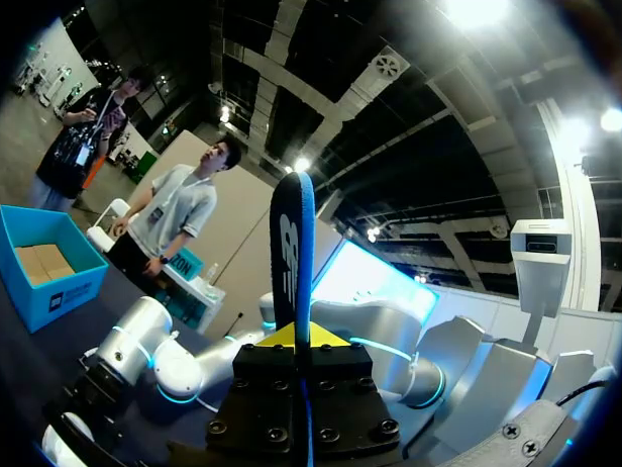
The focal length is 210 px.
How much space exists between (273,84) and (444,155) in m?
5.879

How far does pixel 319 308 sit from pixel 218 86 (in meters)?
9.666

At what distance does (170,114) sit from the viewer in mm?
6530

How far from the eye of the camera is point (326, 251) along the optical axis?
219.2 centimetres

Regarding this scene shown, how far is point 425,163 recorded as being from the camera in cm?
567.4

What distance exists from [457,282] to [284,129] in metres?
10.173

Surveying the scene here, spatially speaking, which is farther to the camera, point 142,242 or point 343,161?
point 343,161

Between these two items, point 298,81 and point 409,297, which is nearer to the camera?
point 409,297

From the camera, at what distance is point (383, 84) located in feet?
14.496

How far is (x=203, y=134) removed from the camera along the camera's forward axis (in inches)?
319.44

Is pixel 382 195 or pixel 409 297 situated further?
pixel 382 195

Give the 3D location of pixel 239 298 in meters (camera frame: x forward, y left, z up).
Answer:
(1.954, 0.700, -0.639)

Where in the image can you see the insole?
(295,257)

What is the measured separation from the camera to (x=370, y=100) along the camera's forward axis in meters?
5.061

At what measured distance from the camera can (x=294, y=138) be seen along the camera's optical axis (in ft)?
25.434

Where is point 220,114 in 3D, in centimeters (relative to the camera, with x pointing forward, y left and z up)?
(793.2, 400.2, 539.4)

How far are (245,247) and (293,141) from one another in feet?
22.720

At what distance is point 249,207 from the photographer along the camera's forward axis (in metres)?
2.158
